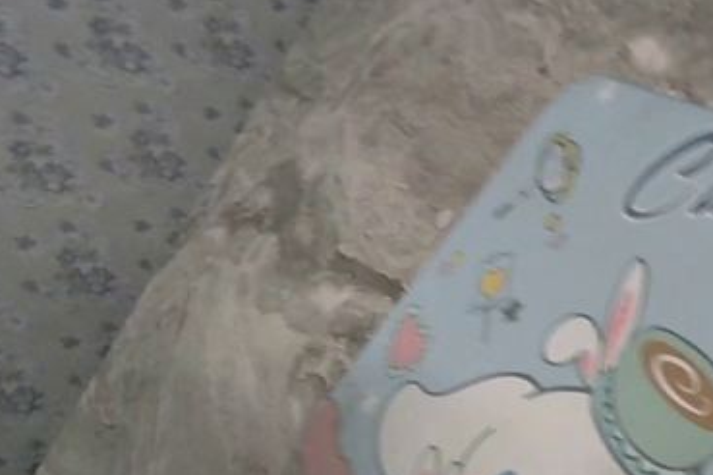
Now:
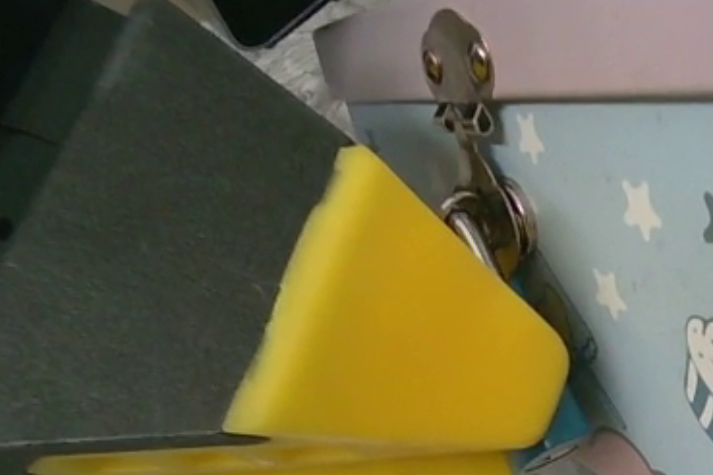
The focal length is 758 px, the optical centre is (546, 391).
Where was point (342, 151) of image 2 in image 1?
moved
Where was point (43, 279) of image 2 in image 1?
out of view
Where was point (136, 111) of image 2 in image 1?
out of view
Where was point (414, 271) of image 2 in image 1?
out of view
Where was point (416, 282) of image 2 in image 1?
out of view
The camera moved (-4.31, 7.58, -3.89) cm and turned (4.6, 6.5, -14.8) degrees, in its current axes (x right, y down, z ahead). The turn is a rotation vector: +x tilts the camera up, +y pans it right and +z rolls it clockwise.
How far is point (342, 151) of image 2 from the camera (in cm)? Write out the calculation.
Same point in image 1: it moved, so can't triangulate
Depth ≈ 7.9 cm
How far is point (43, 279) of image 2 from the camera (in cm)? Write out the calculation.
Same point in image 1: out of view, so can't triangulate
Depth ≈ 6.6 cm
